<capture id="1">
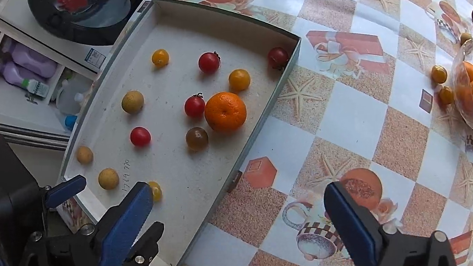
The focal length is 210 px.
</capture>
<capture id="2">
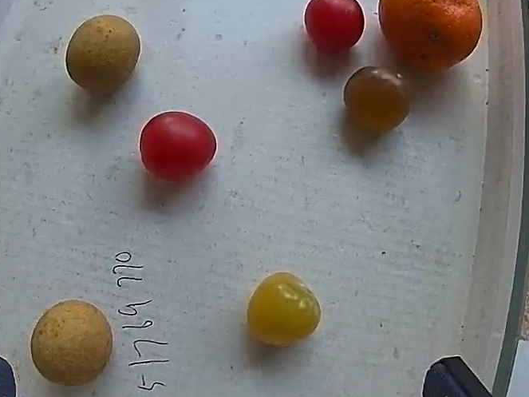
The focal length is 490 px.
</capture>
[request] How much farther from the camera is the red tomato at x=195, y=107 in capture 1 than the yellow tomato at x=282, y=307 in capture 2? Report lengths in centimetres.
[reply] 6.6 cm.
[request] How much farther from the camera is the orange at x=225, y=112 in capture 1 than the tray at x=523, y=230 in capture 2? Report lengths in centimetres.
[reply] 5.3 cm.
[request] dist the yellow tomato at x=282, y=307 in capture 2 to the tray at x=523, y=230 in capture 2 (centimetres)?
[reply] 8.0 cm.
